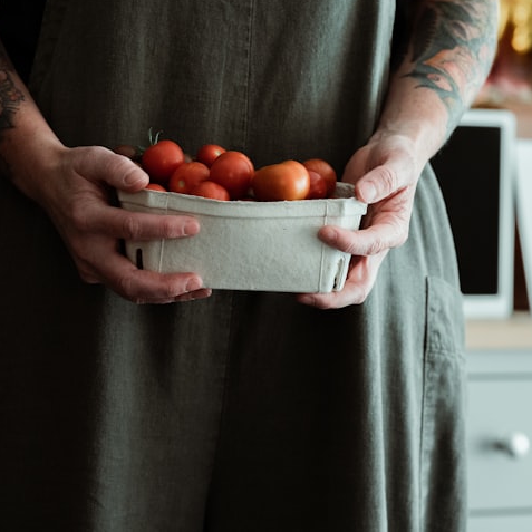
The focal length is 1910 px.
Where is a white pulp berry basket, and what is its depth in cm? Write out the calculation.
Pixel: (251, 241)
Edge pixels: (128, 241), (349, 254)
Apparent span = √((349 − 128)² + (254 − 241)²) = 221 px
Physical span ≈ 16.7 cm
Distance = focal length × physical span ÷ apparent span = 1910 × 16.7 ÷ 221 = 144.3 cm
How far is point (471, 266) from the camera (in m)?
2.44
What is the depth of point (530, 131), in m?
2.65
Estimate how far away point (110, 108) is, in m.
1.53
